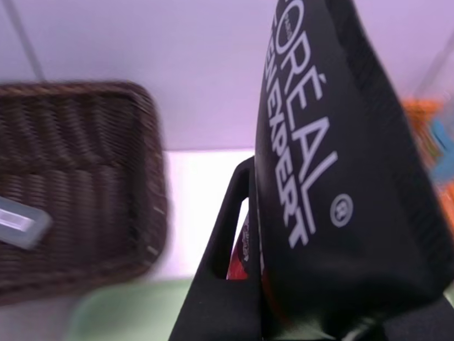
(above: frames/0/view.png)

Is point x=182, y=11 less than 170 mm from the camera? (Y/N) N
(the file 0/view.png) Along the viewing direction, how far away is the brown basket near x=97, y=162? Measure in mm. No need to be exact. 407 mm
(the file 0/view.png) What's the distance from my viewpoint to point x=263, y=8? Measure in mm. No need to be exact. 308 mm
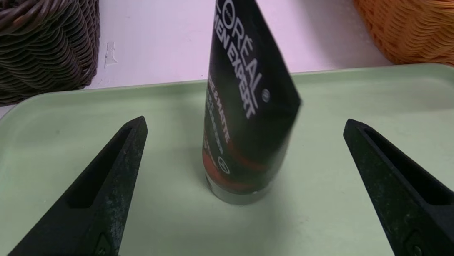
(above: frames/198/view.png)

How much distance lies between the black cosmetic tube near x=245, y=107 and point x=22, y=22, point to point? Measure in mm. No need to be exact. 125 mm
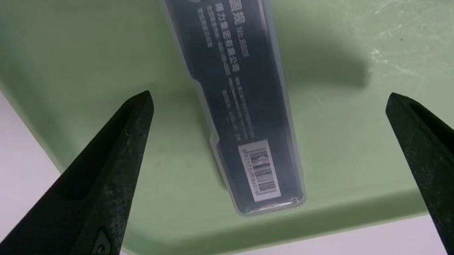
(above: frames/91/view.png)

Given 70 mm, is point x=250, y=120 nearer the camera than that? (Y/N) N
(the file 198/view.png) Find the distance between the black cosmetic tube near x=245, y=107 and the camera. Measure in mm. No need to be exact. 89 mm
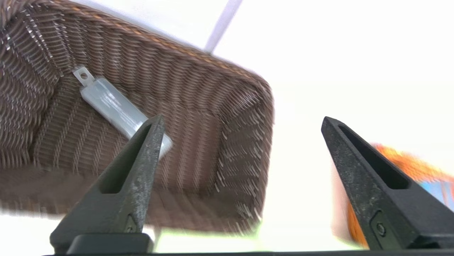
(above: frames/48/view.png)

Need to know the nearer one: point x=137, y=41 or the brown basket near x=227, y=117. point x=137, y=41
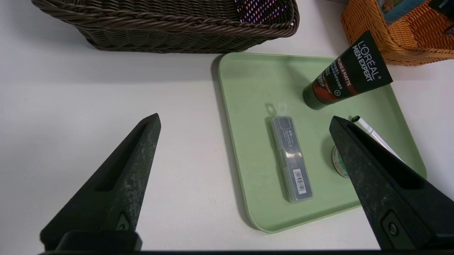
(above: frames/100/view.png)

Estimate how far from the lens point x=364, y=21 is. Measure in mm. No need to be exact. 444 mm
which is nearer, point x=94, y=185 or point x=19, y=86 point x=94, y=185
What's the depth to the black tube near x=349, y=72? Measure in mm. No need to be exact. 319 mm
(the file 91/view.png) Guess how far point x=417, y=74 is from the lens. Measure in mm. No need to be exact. 131 mm
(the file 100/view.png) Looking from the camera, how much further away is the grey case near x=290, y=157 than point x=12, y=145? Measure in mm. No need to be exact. 92 mm
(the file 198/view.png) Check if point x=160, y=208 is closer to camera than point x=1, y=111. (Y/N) Y
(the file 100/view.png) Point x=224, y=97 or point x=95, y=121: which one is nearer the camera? point x=95, y=121
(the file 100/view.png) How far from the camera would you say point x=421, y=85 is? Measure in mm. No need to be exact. 545 mm
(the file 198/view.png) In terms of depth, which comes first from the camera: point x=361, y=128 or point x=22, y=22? point x=361, y=128
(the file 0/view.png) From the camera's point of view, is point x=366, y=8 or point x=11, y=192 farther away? point x=11, y=192
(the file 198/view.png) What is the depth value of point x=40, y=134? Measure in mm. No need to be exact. 205 mm
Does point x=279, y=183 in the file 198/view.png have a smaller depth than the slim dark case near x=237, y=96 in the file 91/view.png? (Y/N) N
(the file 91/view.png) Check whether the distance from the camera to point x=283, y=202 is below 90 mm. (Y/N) N
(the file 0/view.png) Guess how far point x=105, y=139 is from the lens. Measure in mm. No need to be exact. 386 mm
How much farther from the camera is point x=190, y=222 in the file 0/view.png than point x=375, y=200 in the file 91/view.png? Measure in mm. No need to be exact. 226 mm
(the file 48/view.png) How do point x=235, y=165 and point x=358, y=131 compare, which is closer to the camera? point x=235, y=165
